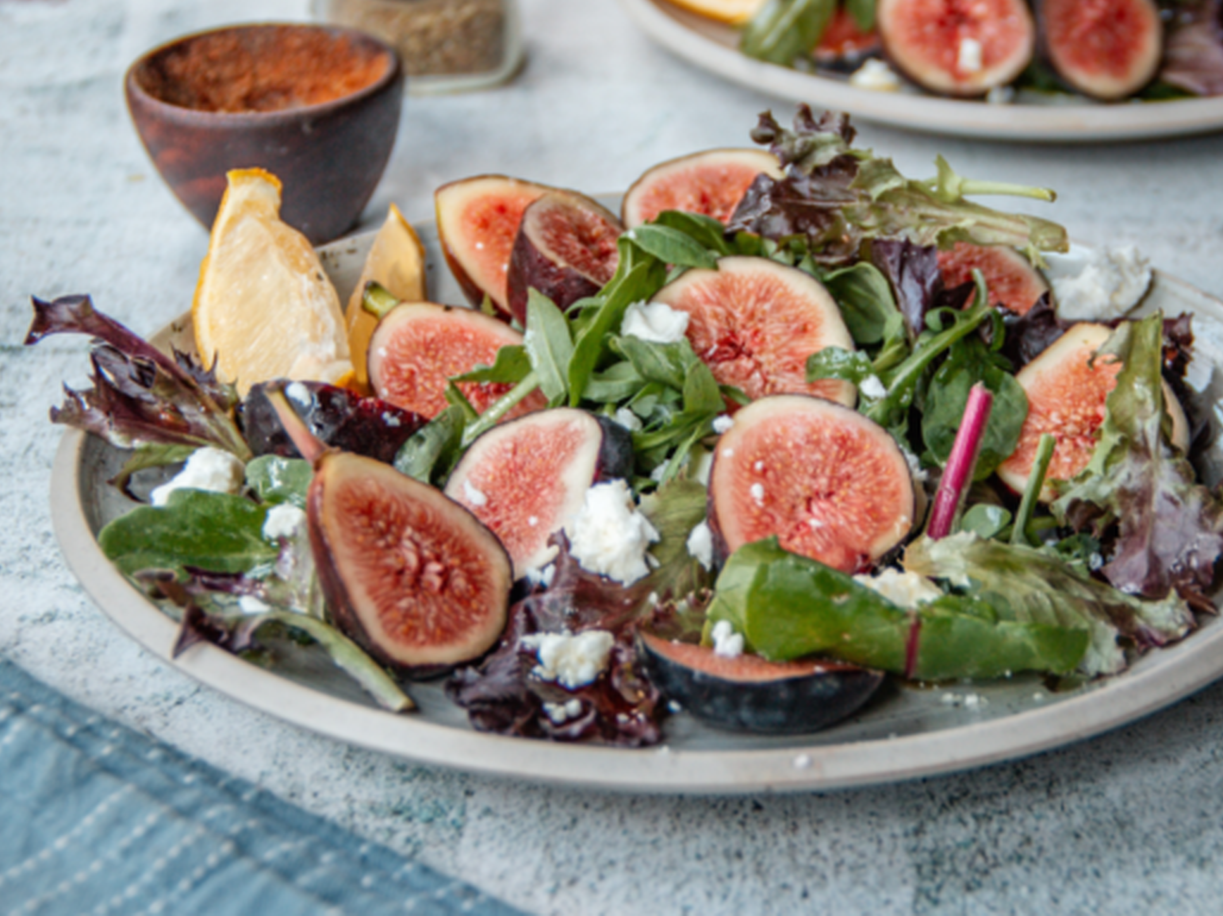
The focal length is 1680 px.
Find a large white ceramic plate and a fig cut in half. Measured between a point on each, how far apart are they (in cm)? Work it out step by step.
Large white ceramic plate: pixel (900, 714), depth ≈ 33.6 cm
Fig cut in half: pixel (757, 688), depth ≈ 32.3 cm
Difference in the image plane ≈ 2.9 cm
Depth difference = 33.6 − 32.3 = 1.3 cm
Total distance = √(difference in the image plane² + depth difference²) = √(2.9² + 1.3²) = 3.2 cm
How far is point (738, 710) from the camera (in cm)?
32.6
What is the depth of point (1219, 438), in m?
0.415
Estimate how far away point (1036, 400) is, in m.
0.409
